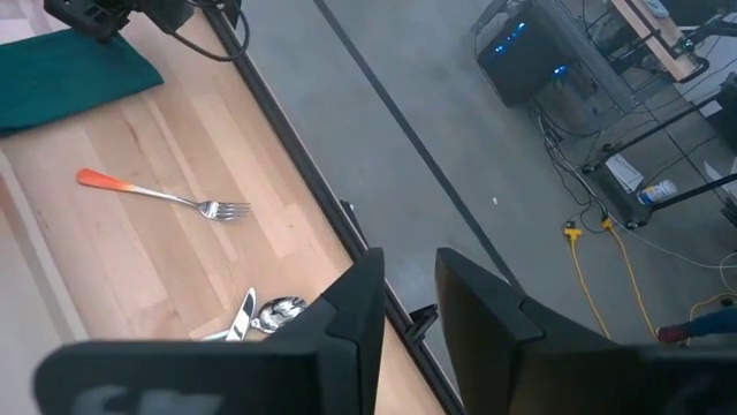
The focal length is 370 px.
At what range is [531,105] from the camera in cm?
291.2

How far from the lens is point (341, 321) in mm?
66

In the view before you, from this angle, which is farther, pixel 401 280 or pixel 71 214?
pixel 401 280

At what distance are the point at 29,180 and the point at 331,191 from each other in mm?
374

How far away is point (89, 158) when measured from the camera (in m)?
0.463

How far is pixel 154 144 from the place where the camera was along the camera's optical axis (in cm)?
51.0

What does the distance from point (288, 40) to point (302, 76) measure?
237 millimetres

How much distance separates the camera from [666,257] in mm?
2903

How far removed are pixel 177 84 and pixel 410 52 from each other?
214.1cm

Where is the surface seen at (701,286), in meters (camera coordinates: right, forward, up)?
(2.700, 2.967, -0.658)

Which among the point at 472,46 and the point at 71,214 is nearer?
the point at 71,214

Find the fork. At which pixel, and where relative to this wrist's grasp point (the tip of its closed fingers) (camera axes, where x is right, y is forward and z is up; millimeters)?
(161, 197), offset (-278, 374, 28)

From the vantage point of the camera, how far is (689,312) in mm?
2711

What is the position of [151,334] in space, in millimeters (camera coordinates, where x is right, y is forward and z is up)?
(-243, 415, -146)

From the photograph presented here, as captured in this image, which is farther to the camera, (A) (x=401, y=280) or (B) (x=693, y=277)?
(B) (x=693, y=277)

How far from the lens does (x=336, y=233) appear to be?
58.7cm

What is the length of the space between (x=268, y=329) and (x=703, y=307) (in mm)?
3651

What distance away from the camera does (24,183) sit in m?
0.419
